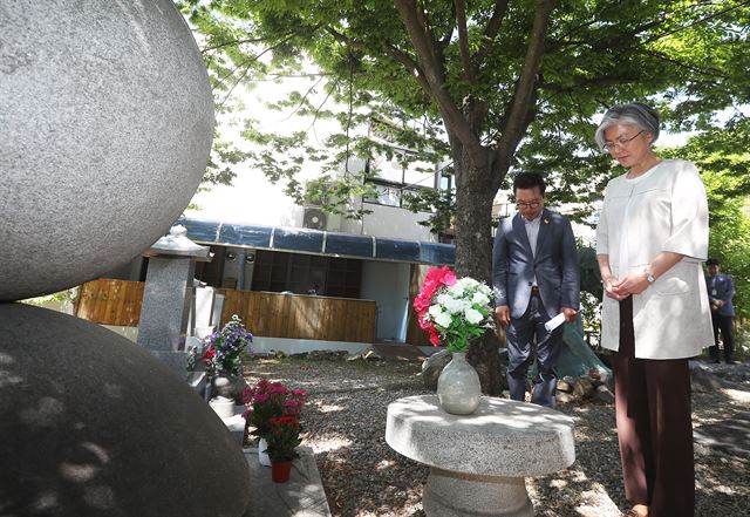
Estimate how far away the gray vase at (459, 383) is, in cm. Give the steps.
Edge pixels: (459, 352), (459, 414)
True span ≈ 37.9 cm
Span in pixels = 414 - 352 = 62 px
Focal length ≈ 420 px
Depth = focal length * true span / span in pixels = 420 * 37.9 / 62 = 256.7 cm
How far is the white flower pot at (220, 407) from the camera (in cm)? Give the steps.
Edge pixels: (209, 404), (235, 405)
True span ≈ 30.3 cm
Span in pixels = sqrt((235 - 209)^2 + (405 - 404)^2) = 26 px
Depth = focal length * true span / span in pixels = 420 * 30.3 / 26 = 489.5 cm
